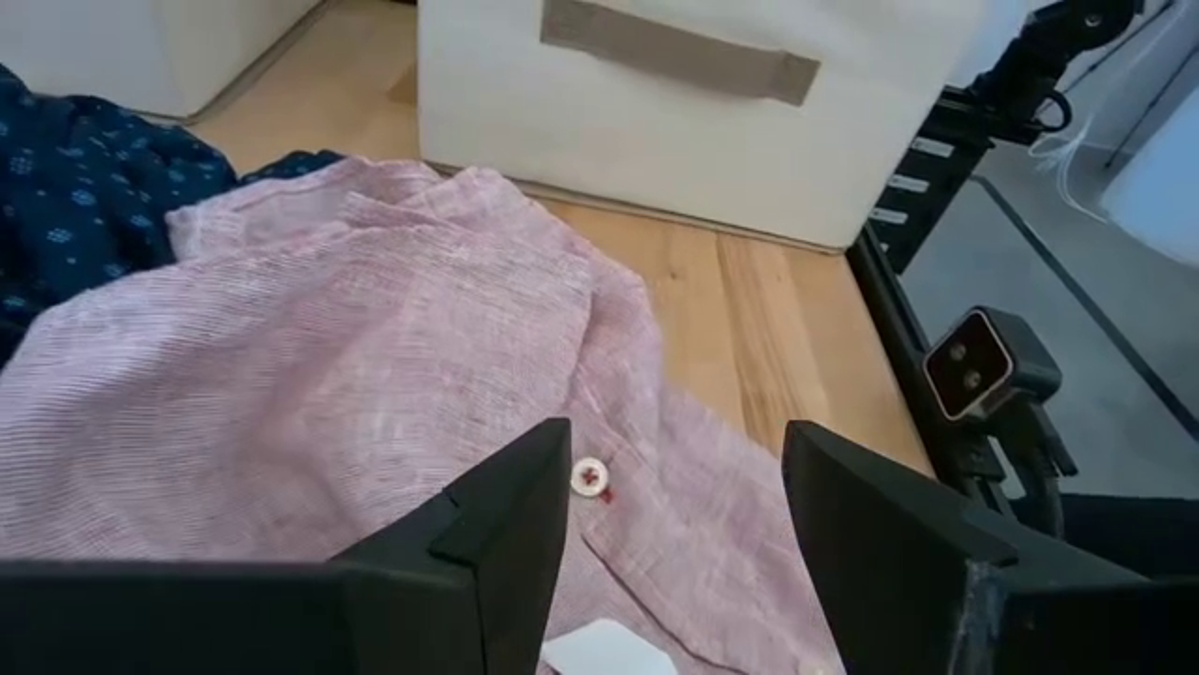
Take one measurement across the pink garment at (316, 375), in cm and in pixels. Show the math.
True size ≈ 23.0 cm
Edge pixels: (35, 327), (766, 453)
Apparent size = √((766 − 35)² + (453 − 327)²) = 742 px
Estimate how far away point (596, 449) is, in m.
0.212
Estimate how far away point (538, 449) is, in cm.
9.0
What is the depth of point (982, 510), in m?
0.069
